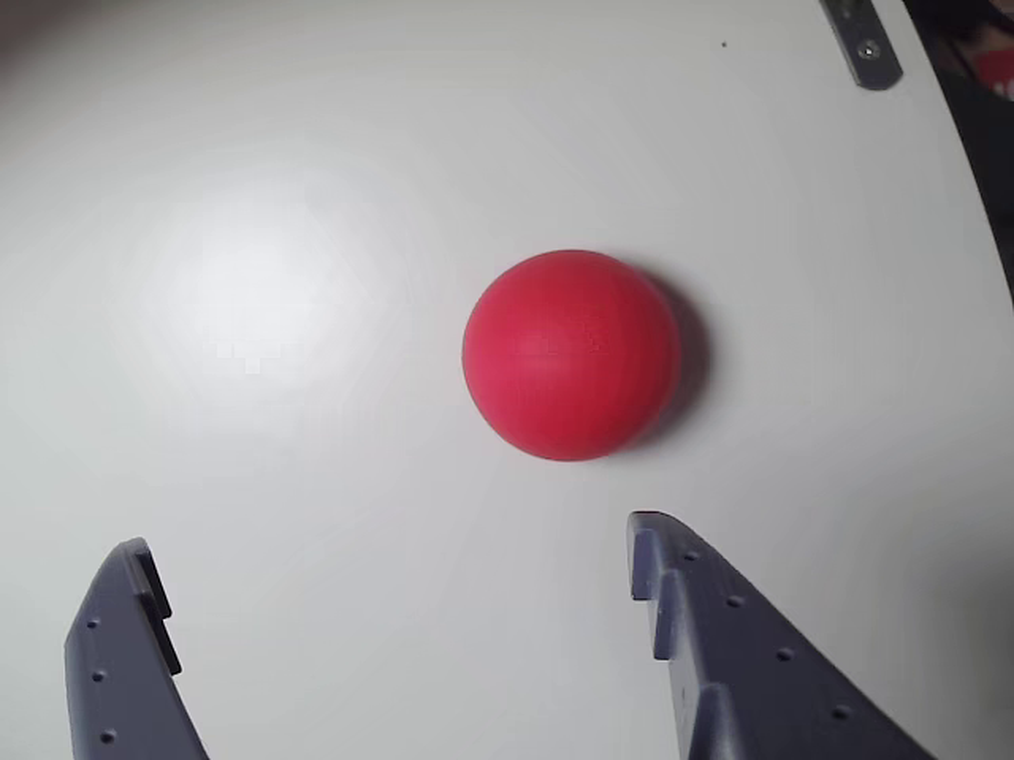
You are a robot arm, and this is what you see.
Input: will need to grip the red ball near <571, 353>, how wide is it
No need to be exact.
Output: 6 cm
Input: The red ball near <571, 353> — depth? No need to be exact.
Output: 22 cm
